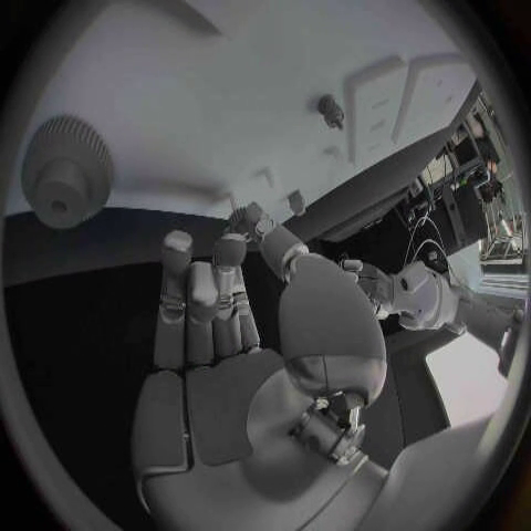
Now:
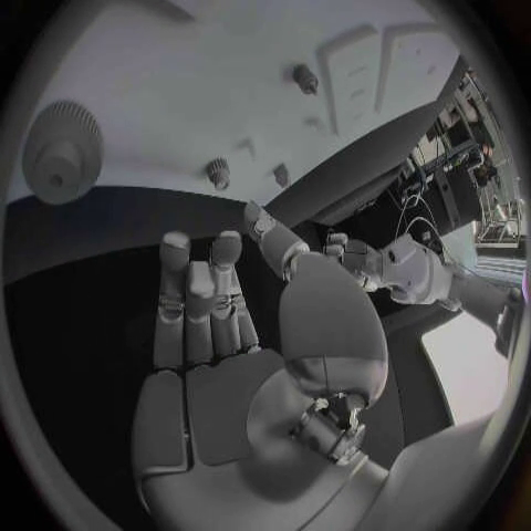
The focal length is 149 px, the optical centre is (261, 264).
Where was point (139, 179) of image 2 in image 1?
[151, 203]
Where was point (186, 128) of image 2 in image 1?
[202, 155]
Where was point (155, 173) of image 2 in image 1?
[167, 197]
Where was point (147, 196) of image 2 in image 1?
[158, 217]
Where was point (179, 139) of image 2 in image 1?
[195, 166]
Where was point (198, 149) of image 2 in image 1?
[214, 176]
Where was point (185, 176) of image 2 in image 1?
[198, 201]
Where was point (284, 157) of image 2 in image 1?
[300, 185]
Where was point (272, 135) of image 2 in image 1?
[290, 164]
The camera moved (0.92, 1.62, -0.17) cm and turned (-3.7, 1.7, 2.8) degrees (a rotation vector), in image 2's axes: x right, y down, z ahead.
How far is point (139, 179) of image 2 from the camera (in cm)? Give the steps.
In image 1: (151, 203)
Lens distortion: too large to triangulate
Depth by eye ≈ 9.4 cm
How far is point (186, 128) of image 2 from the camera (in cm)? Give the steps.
In image 1: (202, 155)
Lens distortion: too large to triangulate
Depth by eye ≈ 8.2 cm
